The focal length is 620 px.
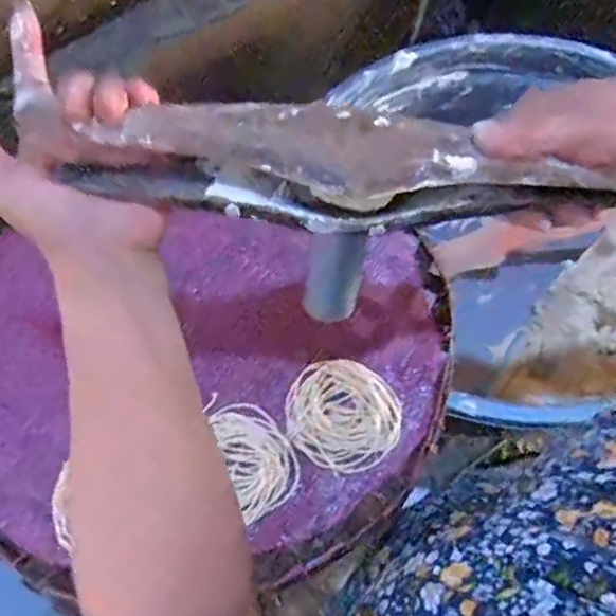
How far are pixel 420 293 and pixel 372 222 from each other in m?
0.154

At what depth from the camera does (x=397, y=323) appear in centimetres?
45.7

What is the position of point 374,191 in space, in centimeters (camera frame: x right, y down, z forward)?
(3.2, -5.7, 30.2)

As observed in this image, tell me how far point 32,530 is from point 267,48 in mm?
730

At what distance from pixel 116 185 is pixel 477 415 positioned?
29.6 cm

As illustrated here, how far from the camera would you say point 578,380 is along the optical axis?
58.0 centimetres

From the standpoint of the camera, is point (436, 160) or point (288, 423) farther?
point (288, 423)

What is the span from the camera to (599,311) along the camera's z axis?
1.941 feet

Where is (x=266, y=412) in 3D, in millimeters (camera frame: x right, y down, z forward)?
(-29, 72, 430)

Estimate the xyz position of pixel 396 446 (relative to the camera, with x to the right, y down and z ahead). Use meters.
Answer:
(0.058, 0.091, 0.410)

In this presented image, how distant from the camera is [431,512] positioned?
444 mm

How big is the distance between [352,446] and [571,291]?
330 mm

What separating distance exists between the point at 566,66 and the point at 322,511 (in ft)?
1.705

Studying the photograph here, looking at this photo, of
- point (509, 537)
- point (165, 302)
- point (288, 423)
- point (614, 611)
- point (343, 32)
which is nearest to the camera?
point (614, 611)

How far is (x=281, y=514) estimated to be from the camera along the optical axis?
39.5 centimetres

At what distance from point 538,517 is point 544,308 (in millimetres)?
373

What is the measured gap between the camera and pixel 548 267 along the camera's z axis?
0.721 meters

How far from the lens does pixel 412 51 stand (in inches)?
25.31

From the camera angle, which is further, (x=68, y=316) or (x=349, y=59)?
(x=349, y=59)

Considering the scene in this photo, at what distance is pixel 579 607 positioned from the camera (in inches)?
9.54

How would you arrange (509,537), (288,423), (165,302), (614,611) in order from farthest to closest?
(288,423), (165,302), (509,537), (614,611)

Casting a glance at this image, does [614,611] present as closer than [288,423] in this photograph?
Yes

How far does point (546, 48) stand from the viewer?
636 millimetres
